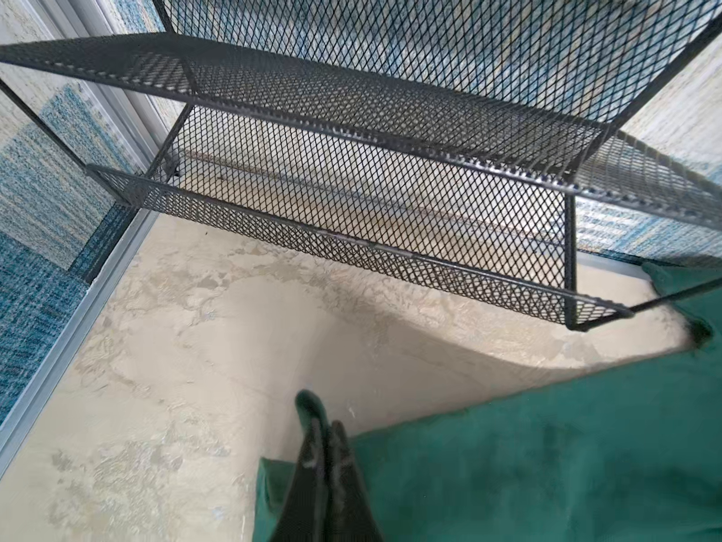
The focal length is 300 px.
What is the distance between the camera and the point at column 76, row 399? (Unit: inches) Round it. Format: JSON
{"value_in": 9}
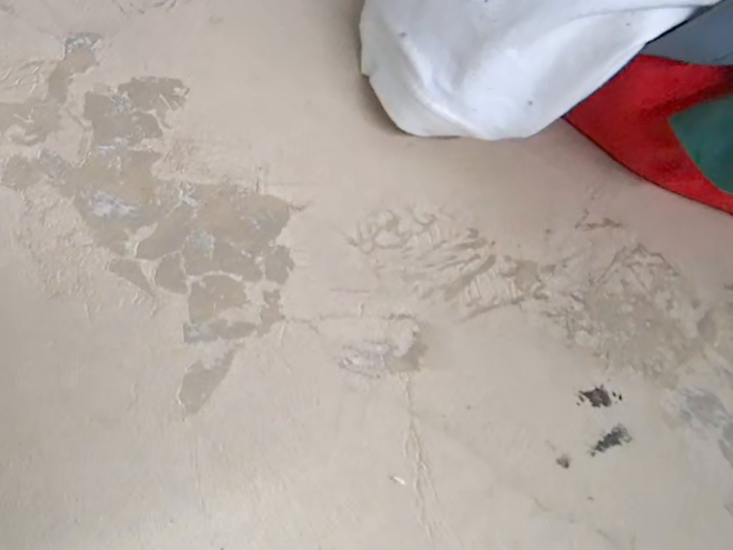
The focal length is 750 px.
What is the distance between the camera and the point at column 152, row 240? (Unit: inches) Round it. Format: JSON
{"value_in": 13}
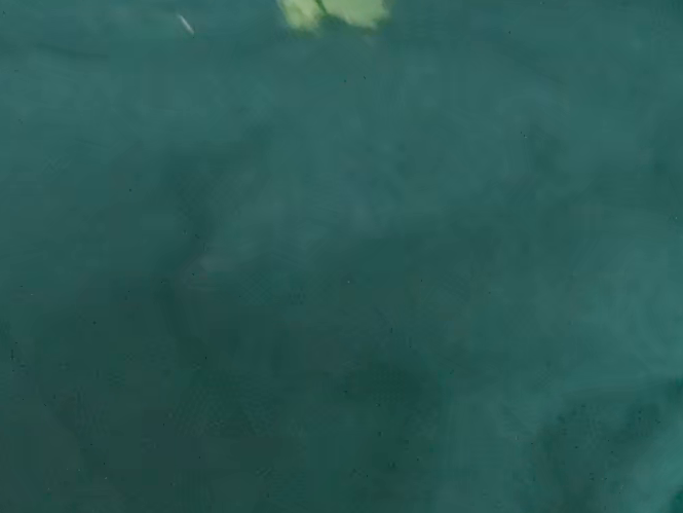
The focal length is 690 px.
What is the distance between the camera and the point at column 438, row 497? (Unit: inches) Round it. Format: JSON
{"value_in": 6}
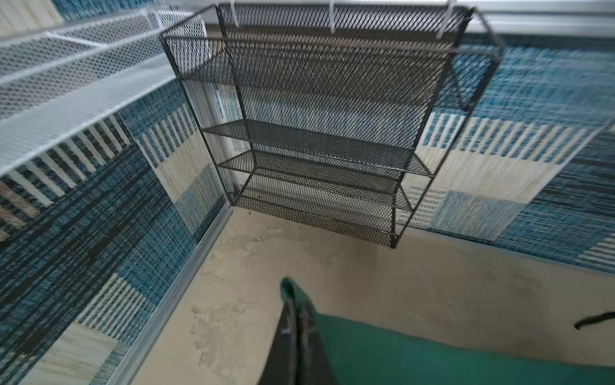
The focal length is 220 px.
What is the distance between the camera and the point at column 205, row 263? (Unit: inches) Round it. Format: JSON
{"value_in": 18}
